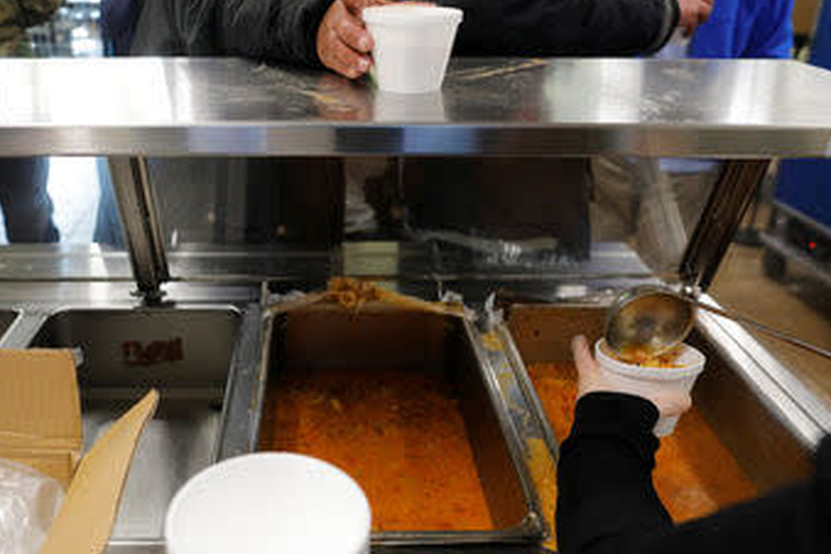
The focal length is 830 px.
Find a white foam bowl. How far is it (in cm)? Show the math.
Position in the image: (653, 378)
Edges: (601, 368), (694, 383)
Span in pixels = √((694 - 601)² + (383 - 368)²) = 94 px
Real span ≈ 9.1 cm
Distance from the camera = focal length × real span / span in pixels = 830 × 9.1 / 94 = 80.4 cm
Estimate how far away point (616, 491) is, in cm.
58.5
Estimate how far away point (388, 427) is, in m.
0.986
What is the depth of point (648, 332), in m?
0.923
